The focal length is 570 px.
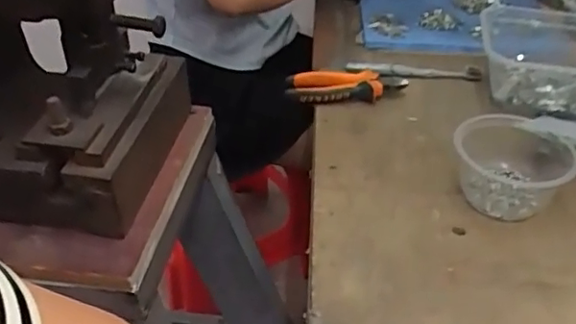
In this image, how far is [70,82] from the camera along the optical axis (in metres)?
0.591

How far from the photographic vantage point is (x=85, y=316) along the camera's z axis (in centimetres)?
34.5

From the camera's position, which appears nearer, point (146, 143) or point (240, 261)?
point (146, 143)

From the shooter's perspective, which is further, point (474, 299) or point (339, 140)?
point (339, 140)

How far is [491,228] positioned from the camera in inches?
20.91

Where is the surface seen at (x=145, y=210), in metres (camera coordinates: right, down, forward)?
(-0.151, 0.051, 0.622)

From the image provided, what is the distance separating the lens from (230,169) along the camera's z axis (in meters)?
1.009

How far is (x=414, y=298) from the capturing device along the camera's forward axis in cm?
47.0

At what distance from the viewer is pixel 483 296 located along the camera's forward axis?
46.3cm

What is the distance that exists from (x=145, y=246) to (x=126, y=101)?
14.9 cm

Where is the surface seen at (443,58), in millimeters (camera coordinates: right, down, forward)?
(217, -145, 792)

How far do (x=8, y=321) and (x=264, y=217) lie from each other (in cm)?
123.7

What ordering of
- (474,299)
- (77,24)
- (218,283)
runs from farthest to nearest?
1. (218,283)
2. (77,24)
3. (474,299)

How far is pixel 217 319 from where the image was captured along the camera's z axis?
1076mm

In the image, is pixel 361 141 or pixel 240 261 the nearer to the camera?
pixel 361 141

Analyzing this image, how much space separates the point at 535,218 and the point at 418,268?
0.441 ft

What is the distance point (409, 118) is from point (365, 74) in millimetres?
79

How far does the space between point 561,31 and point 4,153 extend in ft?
2.407

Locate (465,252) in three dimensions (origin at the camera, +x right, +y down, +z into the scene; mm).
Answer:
(161, 82, 510)

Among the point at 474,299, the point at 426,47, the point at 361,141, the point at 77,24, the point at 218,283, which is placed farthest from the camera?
the point at 218,283

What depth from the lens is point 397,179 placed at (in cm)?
59.2

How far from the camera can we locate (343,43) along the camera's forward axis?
0.857m

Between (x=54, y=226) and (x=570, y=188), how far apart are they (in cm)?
52.1
